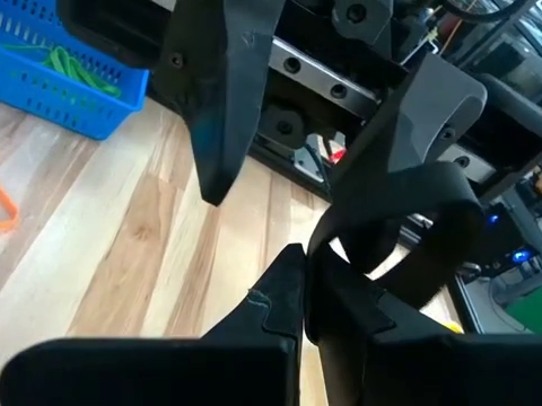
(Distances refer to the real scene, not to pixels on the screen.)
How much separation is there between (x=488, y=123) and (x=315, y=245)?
0.309 feet

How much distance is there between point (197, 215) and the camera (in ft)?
1.159

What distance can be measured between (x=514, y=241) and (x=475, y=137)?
3282mm

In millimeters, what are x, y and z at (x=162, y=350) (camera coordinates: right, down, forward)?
(-10, 14, 34)

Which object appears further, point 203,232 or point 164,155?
point 164,155

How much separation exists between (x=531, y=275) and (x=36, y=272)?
139.87 inches

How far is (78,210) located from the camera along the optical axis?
282 mm

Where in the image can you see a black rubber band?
(429, 239)

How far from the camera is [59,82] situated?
282mm

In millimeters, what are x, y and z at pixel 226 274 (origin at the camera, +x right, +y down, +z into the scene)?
(-40, 64, 331)

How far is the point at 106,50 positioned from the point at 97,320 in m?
0.177

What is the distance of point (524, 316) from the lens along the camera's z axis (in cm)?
288.6

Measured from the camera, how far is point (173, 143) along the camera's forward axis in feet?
1.306

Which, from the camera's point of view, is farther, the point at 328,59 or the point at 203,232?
the point at 203,232

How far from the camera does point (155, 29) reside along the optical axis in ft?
0.460

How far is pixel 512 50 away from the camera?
3.958 metres

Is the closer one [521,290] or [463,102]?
[463,102]

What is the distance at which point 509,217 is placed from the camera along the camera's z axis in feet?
9.723
